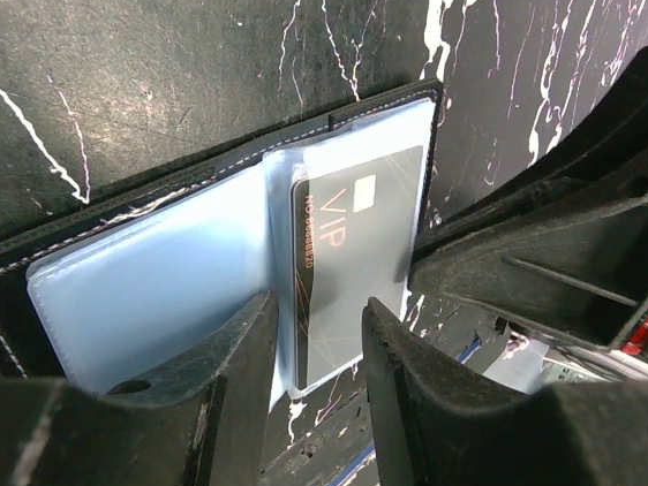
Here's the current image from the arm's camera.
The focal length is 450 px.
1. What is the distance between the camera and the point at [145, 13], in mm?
It's 90 mm away.
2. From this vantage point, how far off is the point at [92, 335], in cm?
Somewhere near 10.1 cm.
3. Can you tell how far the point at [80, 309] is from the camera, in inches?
About 3.8 in from the camera.
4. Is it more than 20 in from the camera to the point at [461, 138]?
no
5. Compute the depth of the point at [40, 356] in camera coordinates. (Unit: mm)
That's 100 mm.
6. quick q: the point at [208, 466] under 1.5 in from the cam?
no
